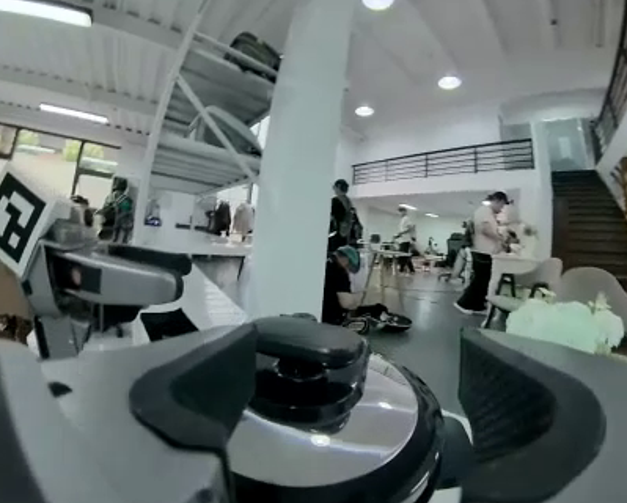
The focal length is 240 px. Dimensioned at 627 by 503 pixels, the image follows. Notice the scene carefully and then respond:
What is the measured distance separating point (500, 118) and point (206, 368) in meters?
7.023

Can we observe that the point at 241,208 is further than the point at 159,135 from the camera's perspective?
Yes

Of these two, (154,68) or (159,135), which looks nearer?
(159,135)

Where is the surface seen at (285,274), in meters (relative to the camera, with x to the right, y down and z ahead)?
(-0.108, 0.087, 0.913)

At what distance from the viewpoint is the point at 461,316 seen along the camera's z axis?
249.1 cm

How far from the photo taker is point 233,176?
4.893ft

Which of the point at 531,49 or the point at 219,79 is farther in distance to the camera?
the point at 531,49

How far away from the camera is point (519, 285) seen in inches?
60.05

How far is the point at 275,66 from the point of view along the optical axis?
988 mm

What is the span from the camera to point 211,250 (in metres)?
1.035

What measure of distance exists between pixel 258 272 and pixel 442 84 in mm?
6464

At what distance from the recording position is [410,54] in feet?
14.713

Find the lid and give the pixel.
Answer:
[324, 429]

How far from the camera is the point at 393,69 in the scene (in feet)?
17.117

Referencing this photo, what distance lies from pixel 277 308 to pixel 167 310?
76.2 centimetres

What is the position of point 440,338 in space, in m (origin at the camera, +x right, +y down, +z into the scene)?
(1.124, 0.829, 1.934)

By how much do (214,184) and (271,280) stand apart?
50.59 inches

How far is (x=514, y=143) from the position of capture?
13.182 ft
